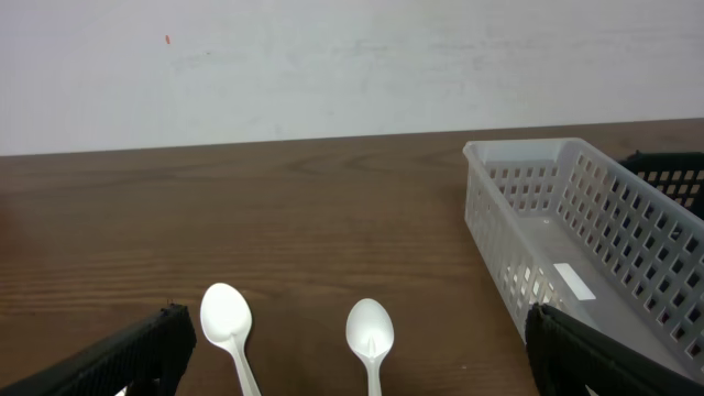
- Pushing the black basket at (671,171) leftward: does that bring it nearer the image centre?
- Yes.
- If a marble started at the white basket at (563,210) and rolled straight toward the right edge of the photo, would it cross the photo's centre line?
- No.
- Should someone behind the camera, looking the same way, grab the white basket at (563,210) with their right or left hand if they want to reach across their body?
- Left.
